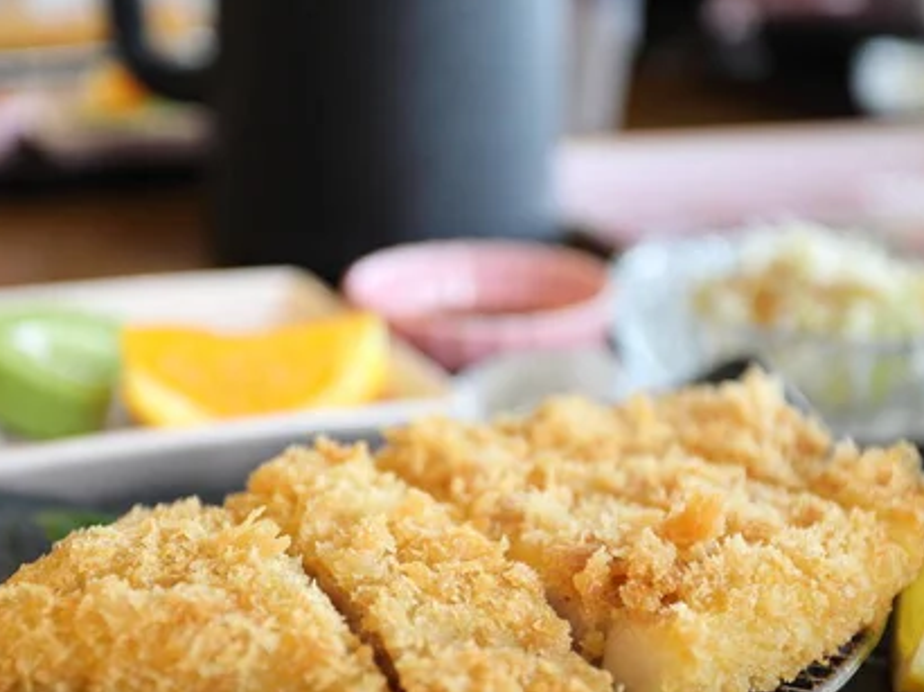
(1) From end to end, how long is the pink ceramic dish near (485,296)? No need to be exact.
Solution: around 8 cm
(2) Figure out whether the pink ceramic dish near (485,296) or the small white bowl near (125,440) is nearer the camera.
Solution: the small white bowl
